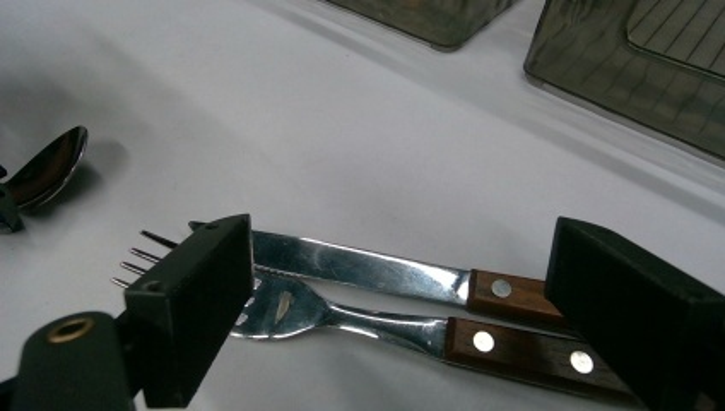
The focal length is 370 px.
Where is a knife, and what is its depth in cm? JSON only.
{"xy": [496, 295], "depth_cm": 11.6}
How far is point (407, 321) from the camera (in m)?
0.119
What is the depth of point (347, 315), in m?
0.122
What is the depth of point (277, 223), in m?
0.148
